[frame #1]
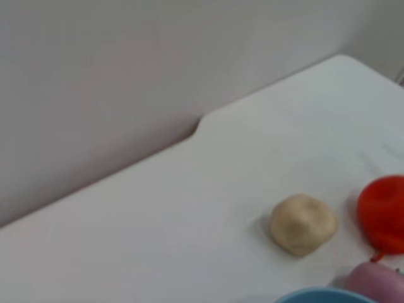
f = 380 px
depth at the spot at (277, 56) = 55.9 cm
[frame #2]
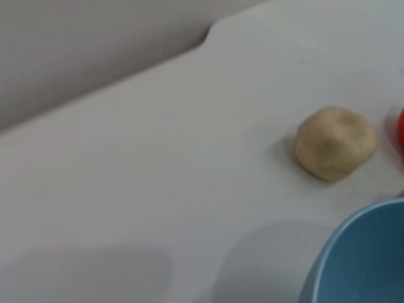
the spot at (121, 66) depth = 37.7 cm
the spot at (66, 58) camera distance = 32.4 cm
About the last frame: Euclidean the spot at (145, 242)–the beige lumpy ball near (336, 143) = 16.1 cm
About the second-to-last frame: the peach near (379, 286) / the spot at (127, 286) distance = 21.0 cm
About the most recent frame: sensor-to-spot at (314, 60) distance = 42.5 cm
